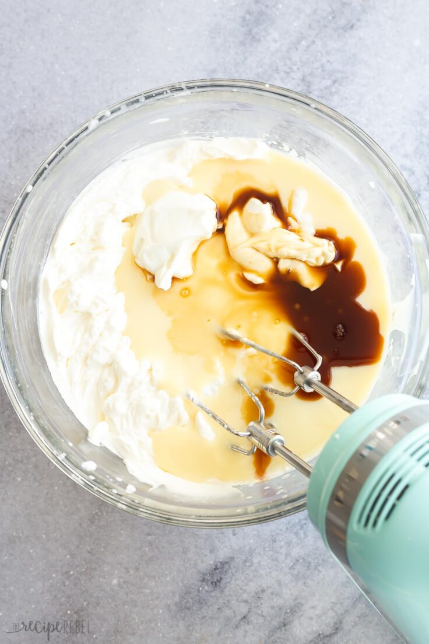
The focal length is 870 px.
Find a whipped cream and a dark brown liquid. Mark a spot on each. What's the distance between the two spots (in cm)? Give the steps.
Whipped cream: pixel (100, 304), depth ≈ 49.6 cm
Dark brown liquid: pixel (319, 310), depth ≈ 49.4 cm
Difference across the image ≈ 12.5 cm
Depth difference = 49.6 − 49.4 = 0.2 cm
Straight-line distance = √(difference across the image² + depth difference²) = √(12.5² + 0.2²) = 12.5 cm
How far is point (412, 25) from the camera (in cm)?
52.8
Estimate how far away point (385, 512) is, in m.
0.365
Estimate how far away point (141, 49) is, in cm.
52.0
